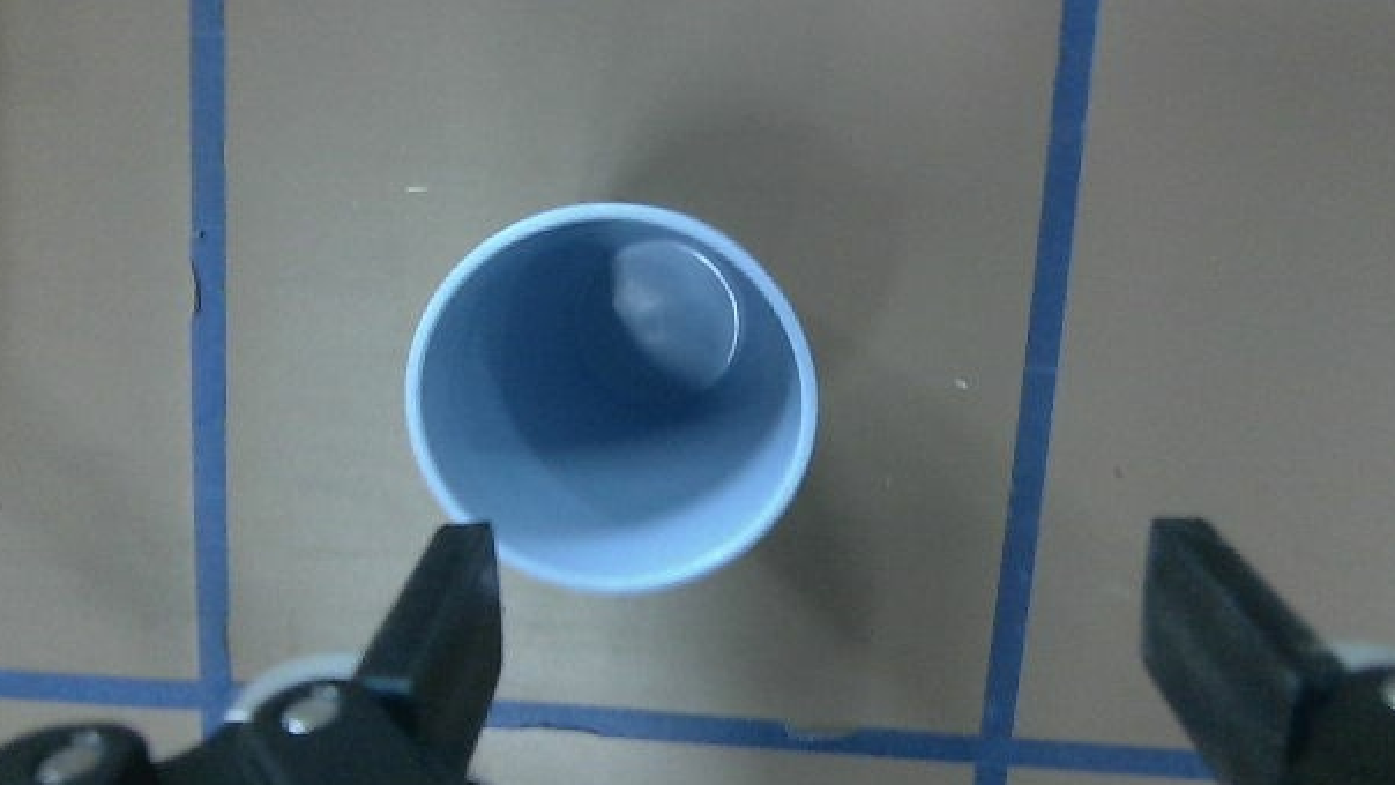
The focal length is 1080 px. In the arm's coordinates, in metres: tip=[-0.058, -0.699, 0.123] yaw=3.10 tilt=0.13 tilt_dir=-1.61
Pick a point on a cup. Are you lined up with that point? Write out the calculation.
Cup: at (643, 432)
Where the gripper would land: (807, 467)
Gap right in the image ≈ -0.042 m
Gap up in the image ≈ -0.010 m (measured in the arm's xy plane; from this camera angle, the point appears above the landing spot)
Image right, in the arm's axes = (cos(yaw), sin(yaw)) = (cos(3.10), sin(3.10)) = (-0.999, 0.042)
Image up, in the arm's axes = (-sin(yaw), cos(yaw)) = (-0.042, -0.999)
Move = gap right × image right + gap up × image up = -0.042 × (-0.999, 0.042) + (-0.010) × (-0.042, -0.999) = (0.042, 0.008) m
New position = tip + move = (-0.058, -0.699) + (0.042, 0.008) = (-0.016, -0.691) m
Distance to move = √(0.042² + 0.008²) = 0.043 m
Lined up (within 0.02 m)? 0.043 ≥ 0.02, so no
